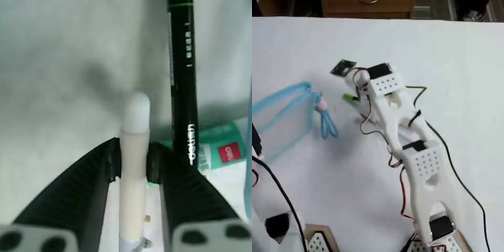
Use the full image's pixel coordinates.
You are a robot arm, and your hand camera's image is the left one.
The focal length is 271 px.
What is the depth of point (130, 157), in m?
0.128
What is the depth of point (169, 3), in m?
0.111
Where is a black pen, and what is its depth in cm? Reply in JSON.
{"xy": [183, 75], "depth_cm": 11.8}
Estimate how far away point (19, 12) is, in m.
0.119
